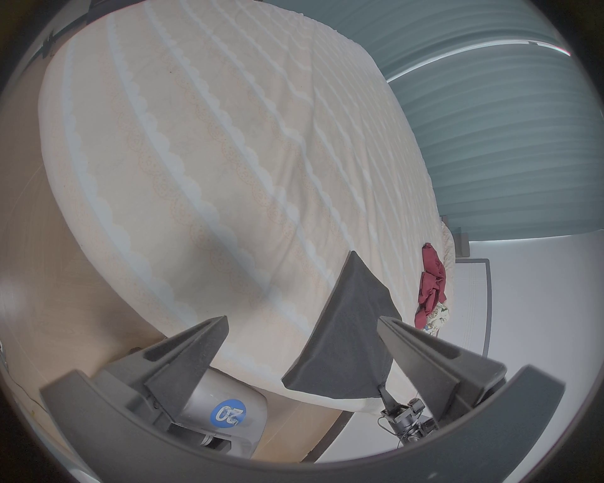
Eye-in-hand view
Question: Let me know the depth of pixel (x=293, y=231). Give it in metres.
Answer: Approximately 0.195 m.

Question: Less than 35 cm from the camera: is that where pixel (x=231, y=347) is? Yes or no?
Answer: Yes

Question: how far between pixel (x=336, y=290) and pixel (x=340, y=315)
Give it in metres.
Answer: Around 0.037 m.

